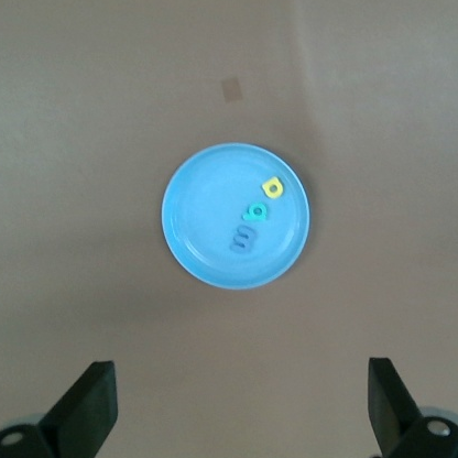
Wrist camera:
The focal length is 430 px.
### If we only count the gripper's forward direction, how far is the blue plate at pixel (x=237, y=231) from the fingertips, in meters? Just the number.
0.432

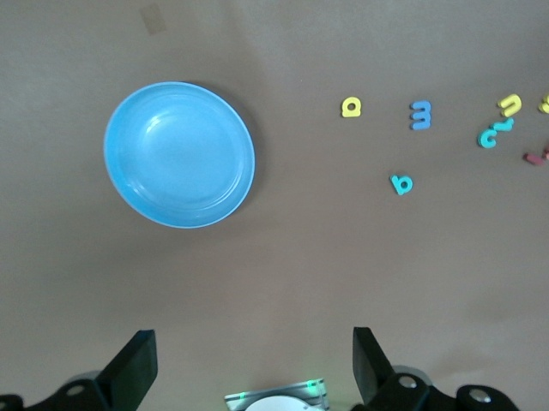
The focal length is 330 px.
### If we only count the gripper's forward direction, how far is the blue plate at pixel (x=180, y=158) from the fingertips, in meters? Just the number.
0.305

